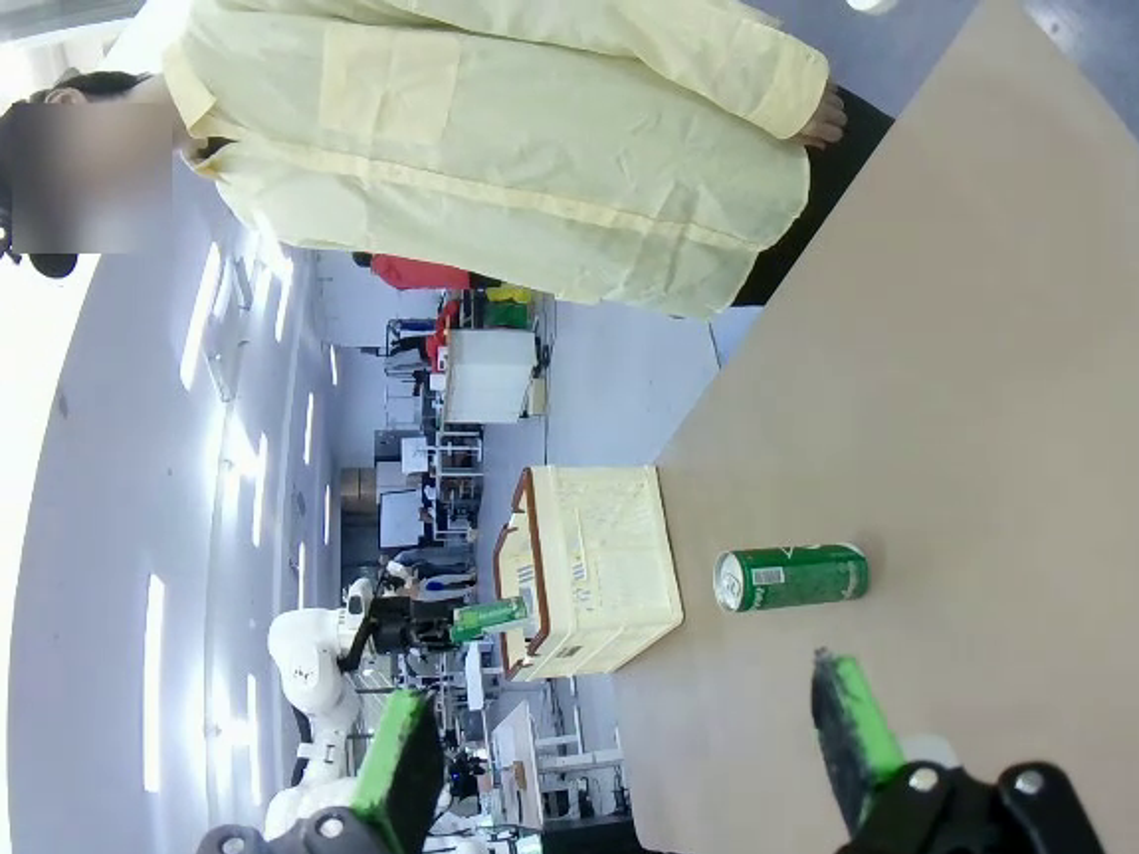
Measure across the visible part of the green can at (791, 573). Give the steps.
Actual size ≈ 4.8 cm
Edges: (790, 547), (793, 604)
Size in the image = sqrt((793 - 790)^2 + (604 - 547)^2) = 57 px
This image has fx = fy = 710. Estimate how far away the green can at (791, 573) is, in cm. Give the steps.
Distance = focal length * actual size / size in the image = 710 * 4.8 / 57 = 59.8 cm
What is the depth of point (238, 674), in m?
3.972
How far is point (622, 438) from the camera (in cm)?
377.0
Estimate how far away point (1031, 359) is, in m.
0.432
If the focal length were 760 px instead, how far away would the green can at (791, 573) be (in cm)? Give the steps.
Distance = focal length * actual size / size in the image = 760 * 4.8 / 57 = 64.0 cm
